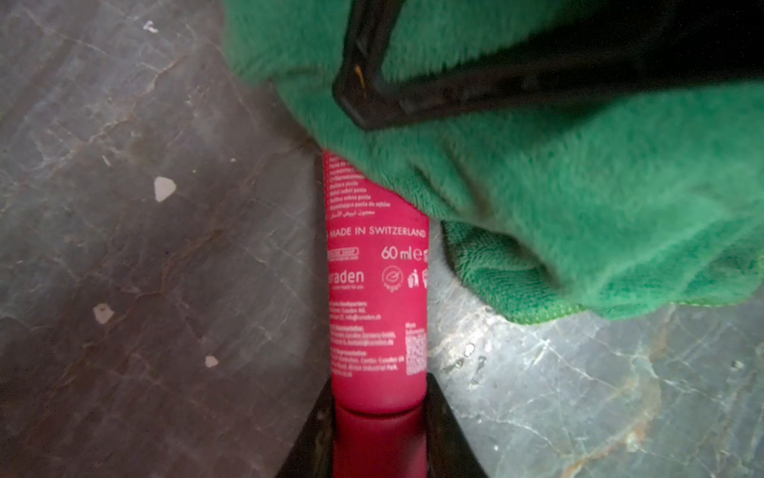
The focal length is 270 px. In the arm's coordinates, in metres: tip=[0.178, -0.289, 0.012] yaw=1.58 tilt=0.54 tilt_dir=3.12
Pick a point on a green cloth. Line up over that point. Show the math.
Green cloth: at (648, 166)
Spot straight below the gripper: (380, 388)
Gap right in the picture ≈ 0.051 m
Gap up in the picture ≈ 0.060 m
Picture right, in the arm's axes = (cos(yaw), sin(yaw)) = (cos(1.58), sin(1.58)) = (-0.009, 1.000)
Picture up, in the arm's axes = (-sin(yaw), cos(yaw)) = (-1.000, -0.009)
Move = gap right · picture right + gap up · picture up = 0.051 · (-0.009, 1.000) + 0.060 · (-1.000, -0.009) = (-0.060, 0.050) m
Goal = tip + move = (0.178, -0.289) + (-0.060, 0.050) = (0.118, -0.239) m
Length of the move = √((-0.060)² + 0.050²) = 0.078 m
Lined up to begin with (within 0.02 m)? 0.078 ≥ 0.02, so no
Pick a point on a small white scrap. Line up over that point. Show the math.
Small white scrap: at (165, 186)
Spot straight below the gripper: (380, 388)
Gap right in the picture ≈ -0.081 m
Gap up in the picture ≈ 0.069 m
Picture right, in the arm's axes = (cos(yaw), sin(yaw)) = (cos(1.58), sin(1.58)) = (-0.009, 1.000)
Picture up, in the arm's axes = (-sin(yaw), cos(yaw)) = (-1.000, -0.009)
Move = gap right · picture right + gap up · picture up = -0.081 · (-0.009, 1.000) + 0.069 · (-1.000, -0.009) = (-0.068, -0.082) m
Goal = tip + move = (0.178, -0.289) + (-0.068, -0.082) = (0.110, -0.371) m
Length of the move = √((-0.068)² + (-0.082)²) = 0.107 m
Lined up to begin with (within 0.02 m)? 0.107 ≥ 0.02, so no
